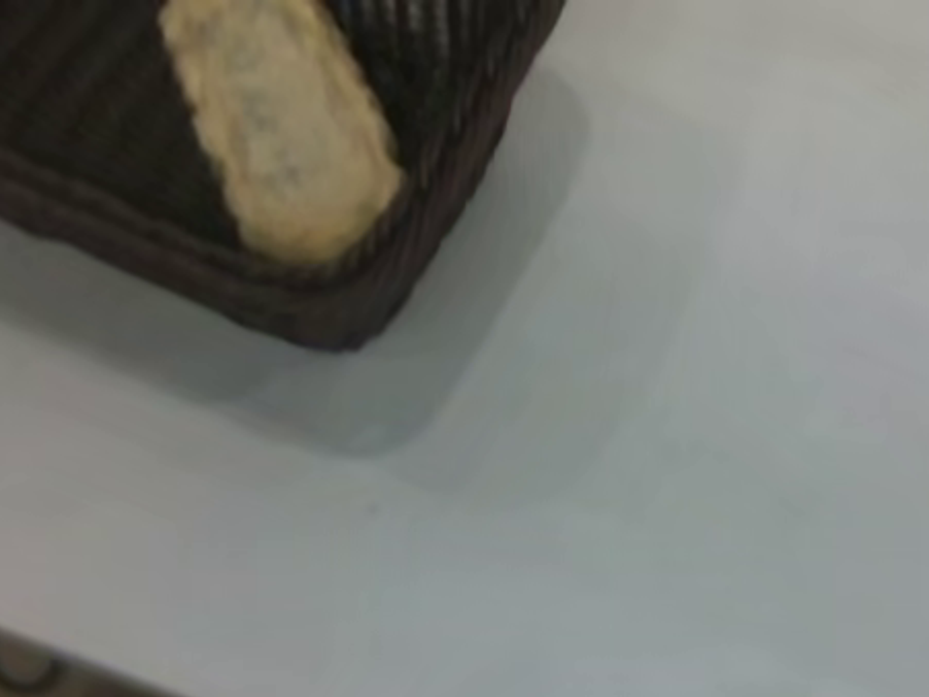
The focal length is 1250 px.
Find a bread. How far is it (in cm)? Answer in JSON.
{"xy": [283, 124], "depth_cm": 44.4}
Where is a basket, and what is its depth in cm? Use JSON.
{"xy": [431, 207], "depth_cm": 39.6}
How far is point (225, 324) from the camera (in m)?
0.48
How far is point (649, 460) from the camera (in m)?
0.46
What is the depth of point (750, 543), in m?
0.45
